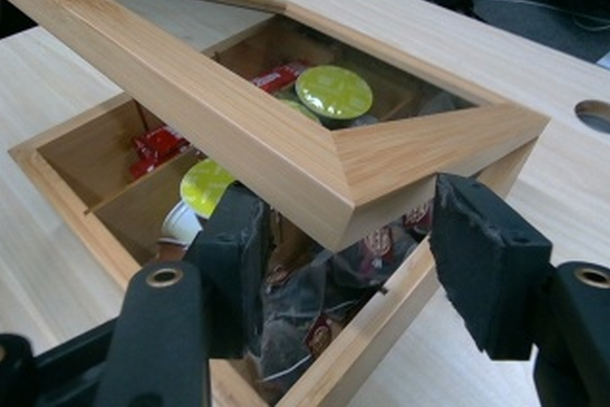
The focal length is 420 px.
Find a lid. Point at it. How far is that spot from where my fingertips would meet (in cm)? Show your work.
Where the fingertips would meet: at (348, 200), depth ≈ 11.2 cm
Lid: at (334, 93), depth ≈ 28.3 cm
Ahead = object depth - fingertip depth = 28.3 - 11.2 = 17.1 cm
Right of the fingertips ≈ 0.4 cm
Down from the fingertips ≈ -6.3 cm
Distance = sqrt(ahead^2 + right^2 + down^2) = sqrt(17.1^2 + 0.4^2 + (-6.3)^2) = 18.2 cm
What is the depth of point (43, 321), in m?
0.25
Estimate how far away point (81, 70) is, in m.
0.43
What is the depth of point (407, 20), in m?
0.50
